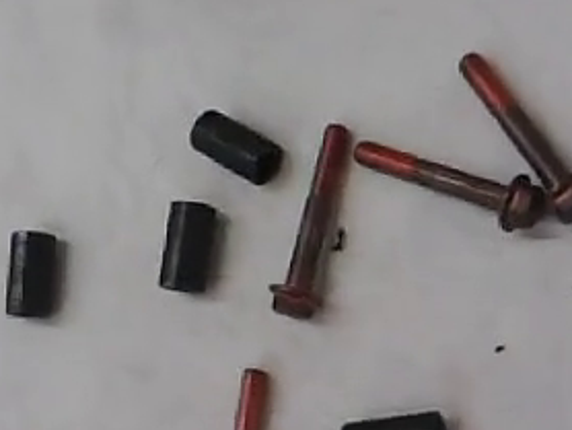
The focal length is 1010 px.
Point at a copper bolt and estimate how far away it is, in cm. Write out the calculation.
Pixel: (297, 299)
Edges: (293, 318), (329, 125)
Span in the image = sqrt((329 - 293)**2 + (318 - 125)**2) = 196 px
Physical span ~ 7.5 cm
Distance = focal length * physical span / span in the image = 1010 * 7.5 / 196 = 38.6 cm
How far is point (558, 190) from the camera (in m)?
0.34
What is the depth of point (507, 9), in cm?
37.8
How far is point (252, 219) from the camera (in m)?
0.40
